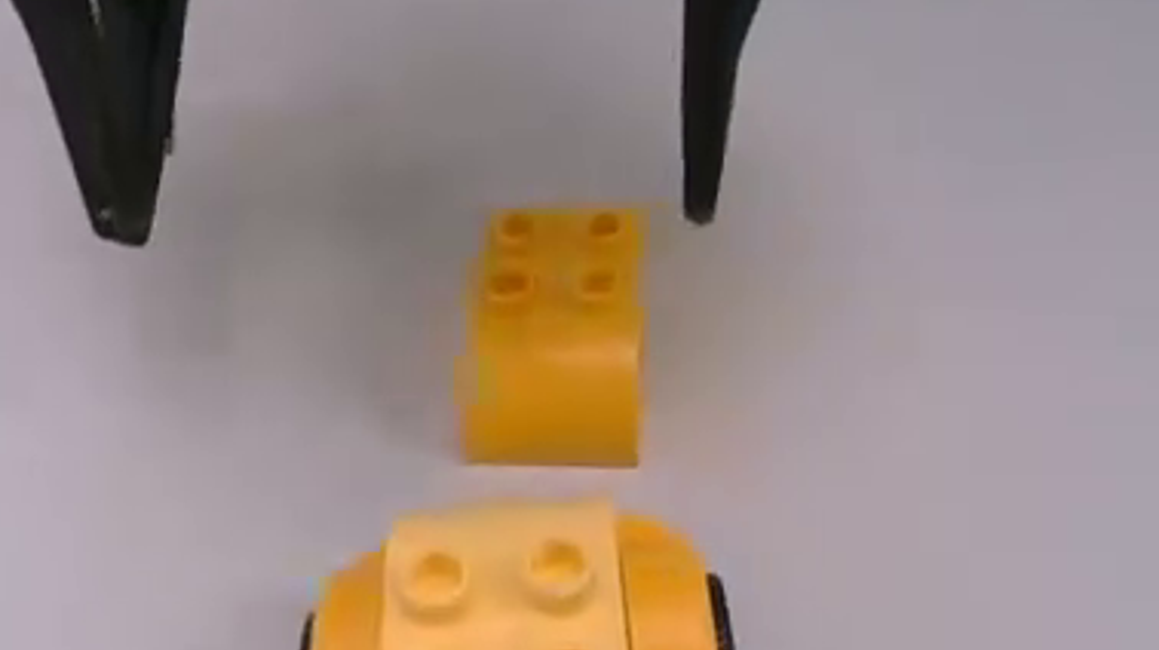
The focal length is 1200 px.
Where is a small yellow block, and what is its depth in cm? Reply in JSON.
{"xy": [550, 372], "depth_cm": 21.3}
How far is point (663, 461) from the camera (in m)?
0.220
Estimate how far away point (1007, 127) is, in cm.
27.6
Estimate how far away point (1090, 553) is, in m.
0.197
